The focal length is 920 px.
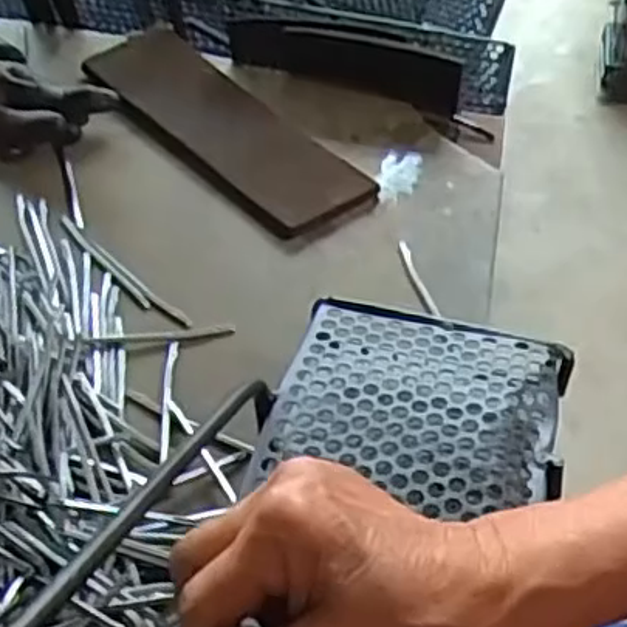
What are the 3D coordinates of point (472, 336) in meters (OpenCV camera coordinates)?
(0.088, 0.013, 0.507)

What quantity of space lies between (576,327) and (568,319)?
15 millimetres

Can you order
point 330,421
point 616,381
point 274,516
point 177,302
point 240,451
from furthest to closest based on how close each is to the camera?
point 616,381, point 177,302, point 240,451, point 330,421, point 274,516

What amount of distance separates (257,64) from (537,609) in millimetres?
582

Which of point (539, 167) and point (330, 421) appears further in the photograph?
point (539, 167)

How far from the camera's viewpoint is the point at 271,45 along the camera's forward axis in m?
0.758

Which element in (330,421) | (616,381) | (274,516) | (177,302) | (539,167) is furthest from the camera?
(539,167)

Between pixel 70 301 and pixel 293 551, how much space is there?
1.216ft

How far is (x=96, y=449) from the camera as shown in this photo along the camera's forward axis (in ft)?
1.749

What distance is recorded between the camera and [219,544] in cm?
31.2

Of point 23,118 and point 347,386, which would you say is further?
point 23,118

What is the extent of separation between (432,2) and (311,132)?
0.438 metres

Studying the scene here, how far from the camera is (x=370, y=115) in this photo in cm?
74.7

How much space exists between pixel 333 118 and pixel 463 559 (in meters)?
0.500

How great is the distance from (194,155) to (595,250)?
0.871 m

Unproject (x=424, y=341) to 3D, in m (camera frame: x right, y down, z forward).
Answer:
(0.061, 0.015, 0.503)

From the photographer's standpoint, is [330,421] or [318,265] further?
[318,265]

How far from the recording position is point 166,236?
2.179 feet

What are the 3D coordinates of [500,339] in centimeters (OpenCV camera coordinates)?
(10.3, 1.5, 50.4)

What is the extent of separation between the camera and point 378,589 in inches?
11.19

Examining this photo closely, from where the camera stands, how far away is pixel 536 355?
0.497m

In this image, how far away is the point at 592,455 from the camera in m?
1.105

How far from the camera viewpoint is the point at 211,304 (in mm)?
617
